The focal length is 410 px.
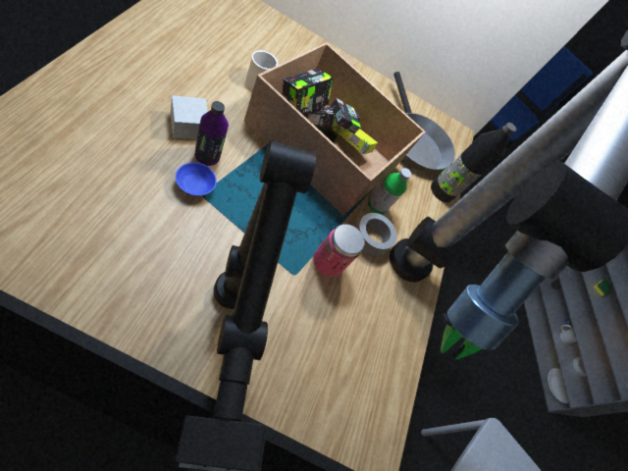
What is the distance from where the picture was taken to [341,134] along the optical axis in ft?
4.132

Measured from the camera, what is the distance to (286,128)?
110.6 centimetres

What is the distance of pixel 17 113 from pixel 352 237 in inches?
32.92

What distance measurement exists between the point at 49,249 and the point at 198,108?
19.43 inches

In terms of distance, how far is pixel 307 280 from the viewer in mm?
1026

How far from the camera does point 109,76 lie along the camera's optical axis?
1109 mm

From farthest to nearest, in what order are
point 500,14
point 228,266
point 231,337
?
point 500,14 > point 228,266 > point 231,337

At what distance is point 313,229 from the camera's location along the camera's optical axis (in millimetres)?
1104

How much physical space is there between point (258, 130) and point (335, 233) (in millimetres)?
426

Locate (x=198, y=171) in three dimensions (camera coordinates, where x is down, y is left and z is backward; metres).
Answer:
(-0.163, 0.292, -1.049)

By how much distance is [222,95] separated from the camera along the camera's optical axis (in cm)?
121.9

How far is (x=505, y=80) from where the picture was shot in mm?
1408

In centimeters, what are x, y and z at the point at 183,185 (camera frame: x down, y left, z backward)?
(-12.2, 32.3, -101.8)

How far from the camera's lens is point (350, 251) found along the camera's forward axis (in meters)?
0.946

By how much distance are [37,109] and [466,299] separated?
3.420 ft

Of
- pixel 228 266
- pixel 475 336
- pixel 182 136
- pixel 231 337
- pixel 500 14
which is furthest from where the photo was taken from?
pixel 500 14

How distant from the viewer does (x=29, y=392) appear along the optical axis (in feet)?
4.810

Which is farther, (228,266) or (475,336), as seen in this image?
(228,266)

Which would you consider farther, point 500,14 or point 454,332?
point 500,14

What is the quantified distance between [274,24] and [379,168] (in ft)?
2.178

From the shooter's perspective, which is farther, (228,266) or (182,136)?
(182,136)

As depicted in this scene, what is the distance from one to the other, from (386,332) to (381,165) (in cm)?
54.1

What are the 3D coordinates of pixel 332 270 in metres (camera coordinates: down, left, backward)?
(0.085, -0.044, -1.012)
